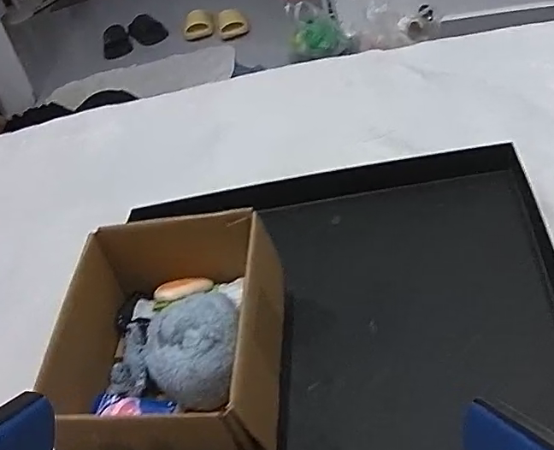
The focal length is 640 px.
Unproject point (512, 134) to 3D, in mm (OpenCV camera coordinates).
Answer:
(253, -98, 652)

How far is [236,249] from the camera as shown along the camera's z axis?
0.525 metres

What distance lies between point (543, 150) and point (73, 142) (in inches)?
24.86

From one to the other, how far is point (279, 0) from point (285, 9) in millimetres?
111

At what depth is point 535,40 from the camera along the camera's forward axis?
0.793 metres

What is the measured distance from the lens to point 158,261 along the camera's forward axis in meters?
0.541

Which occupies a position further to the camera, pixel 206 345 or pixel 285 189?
pixel 285 189

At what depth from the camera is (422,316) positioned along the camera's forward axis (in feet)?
1.638

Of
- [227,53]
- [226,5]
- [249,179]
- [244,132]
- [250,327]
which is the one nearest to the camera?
[250,327]

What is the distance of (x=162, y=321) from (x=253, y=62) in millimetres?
1556

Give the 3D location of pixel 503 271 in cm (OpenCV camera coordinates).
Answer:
(19.0, 3.8, 51.1)

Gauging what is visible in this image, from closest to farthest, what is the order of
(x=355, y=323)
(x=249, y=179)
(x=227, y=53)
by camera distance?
(x=355, y=323), (x=249, y=179), (x=227, y=53)

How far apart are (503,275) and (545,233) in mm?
49

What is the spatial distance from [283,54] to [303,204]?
1.367 metres

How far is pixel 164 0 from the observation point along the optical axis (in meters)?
2.569

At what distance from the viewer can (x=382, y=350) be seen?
1.593ft

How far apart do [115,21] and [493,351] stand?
2.446 metres

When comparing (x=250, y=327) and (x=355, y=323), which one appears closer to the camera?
(x=250, y=327)

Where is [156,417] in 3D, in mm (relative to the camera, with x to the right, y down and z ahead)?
(-72, 117, 372)

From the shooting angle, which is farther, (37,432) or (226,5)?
(226,5)

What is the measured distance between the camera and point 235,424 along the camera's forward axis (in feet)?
1.236

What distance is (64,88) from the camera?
209.6 centimetres

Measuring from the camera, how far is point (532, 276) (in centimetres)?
50.0
